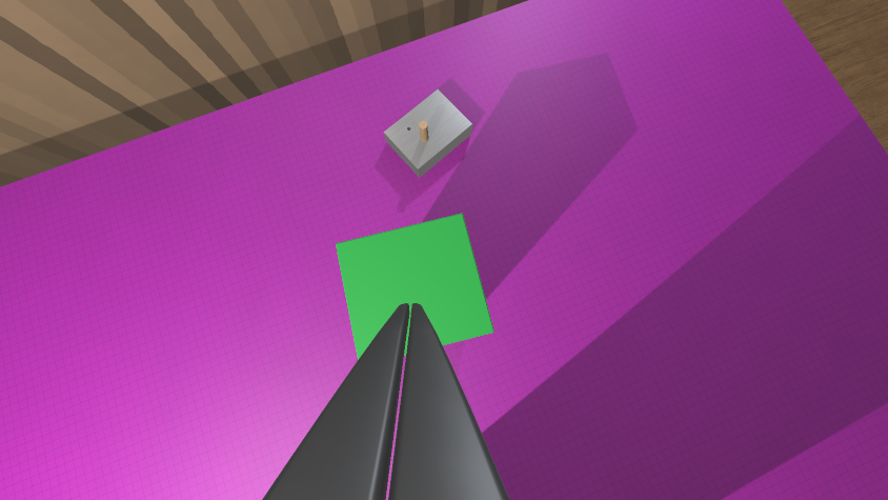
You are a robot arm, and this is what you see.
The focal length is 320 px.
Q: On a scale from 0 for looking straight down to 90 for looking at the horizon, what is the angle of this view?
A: about 10 deg
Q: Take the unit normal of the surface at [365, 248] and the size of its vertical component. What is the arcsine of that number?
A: about 90 deg
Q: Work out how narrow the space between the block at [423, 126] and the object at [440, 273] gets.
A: about 0.116 m
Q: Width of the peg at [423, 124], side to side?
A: about 0.010 m
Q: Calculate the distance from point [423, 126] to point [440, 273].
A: about 0.240 m
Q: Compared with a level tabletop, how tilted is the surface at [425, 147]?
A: about 0 deg
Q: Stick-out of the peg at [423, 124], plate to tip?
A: about 0.032 m
